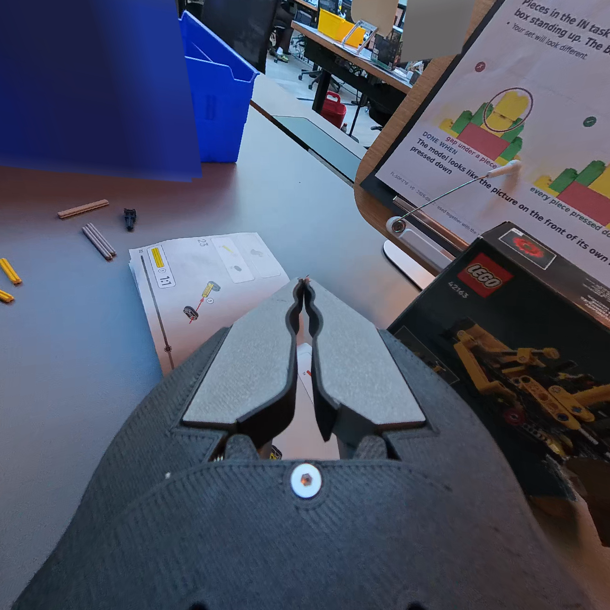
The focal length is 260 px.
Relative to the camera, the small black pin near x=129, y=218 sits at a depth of 22.8 cm.
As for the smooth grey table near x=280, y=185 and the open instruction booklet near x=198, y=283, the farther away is the smooth grey table.
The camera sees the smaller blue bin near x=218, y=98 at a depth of 27.7 cm.
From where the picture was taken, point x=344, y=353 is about 8.6 cm away.
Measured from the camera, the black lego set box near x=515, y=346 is 14.7 cm away.
